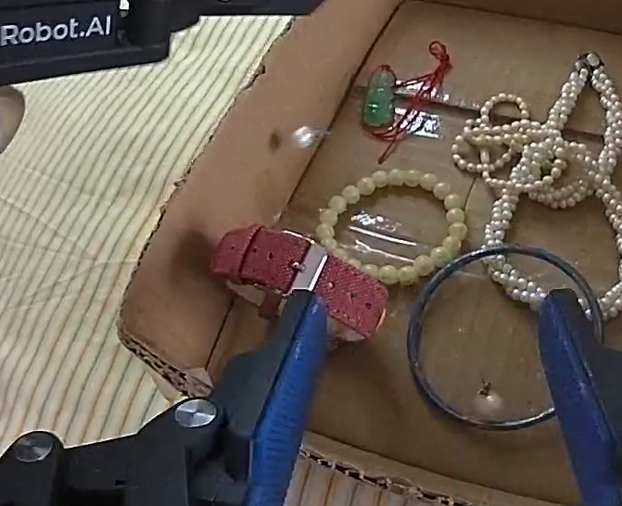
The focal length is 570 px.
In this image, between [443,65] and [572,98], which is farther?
[443,65]

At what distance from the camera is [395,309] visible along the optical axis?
0.716 ft

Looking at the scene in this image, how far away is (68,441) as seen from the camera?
0.766 ft

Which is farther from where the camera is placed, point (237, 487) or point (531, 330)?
point (531, 330)

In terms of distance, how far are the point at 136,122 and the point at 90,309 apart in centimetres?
11.6

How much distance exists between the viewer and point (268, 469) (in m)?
0.082

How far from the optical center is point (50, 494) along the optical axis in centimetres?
7.1

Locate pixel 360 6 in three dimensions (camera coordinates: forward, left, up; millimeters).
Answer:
(272, -22, 125)

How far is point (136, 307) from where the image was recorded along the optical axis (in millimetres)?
188

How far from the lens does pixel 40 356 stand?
0.258 m

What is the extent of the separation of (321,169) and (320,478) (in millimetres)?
138

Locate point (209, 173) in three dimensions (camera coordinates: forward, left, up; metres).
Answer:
(0.211, 0.039, 0.028)

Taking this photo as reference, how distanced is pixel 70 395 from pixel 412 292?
163 millimetres

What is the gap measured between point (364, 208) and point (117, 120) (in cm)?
17.1

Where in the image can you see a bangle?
[434, 395]

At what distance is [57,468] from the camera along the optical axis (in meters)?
0.077

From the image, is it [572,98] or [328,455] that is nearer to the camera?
[328,455]

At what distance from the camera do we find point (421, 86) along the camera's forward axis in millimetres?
269
